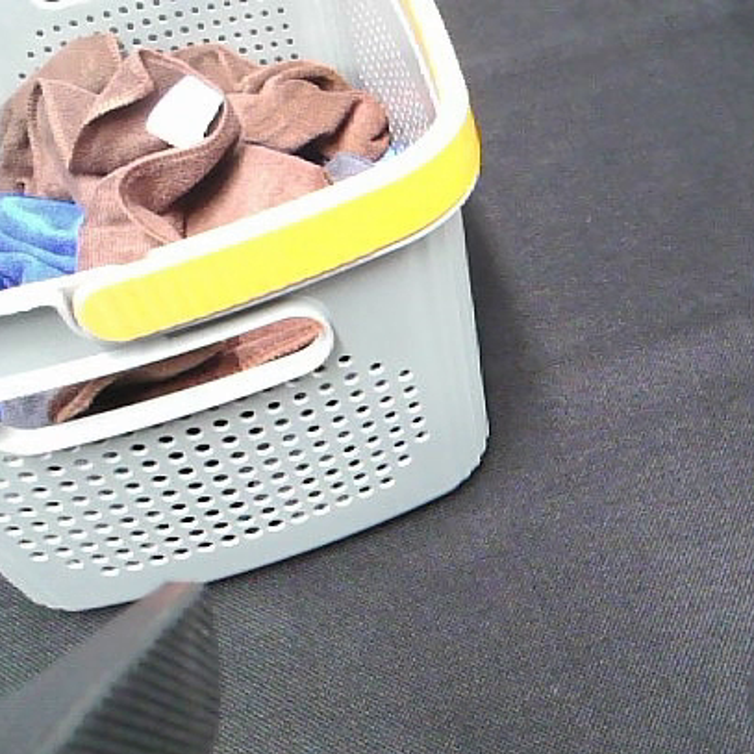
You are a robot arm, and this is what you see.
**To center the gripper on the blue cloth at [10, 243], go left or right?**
left

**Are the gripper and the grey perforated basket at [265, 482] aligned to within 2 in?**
no

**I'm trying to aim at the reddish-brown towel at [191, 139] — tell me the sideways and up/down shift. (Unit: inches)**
left: 5.4 in, up: 1.3 in

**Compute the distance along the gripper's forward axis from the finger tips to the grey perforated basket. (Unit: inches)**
9.6 in

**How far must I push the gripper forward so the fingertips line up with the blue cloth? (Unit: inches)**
14.7 in

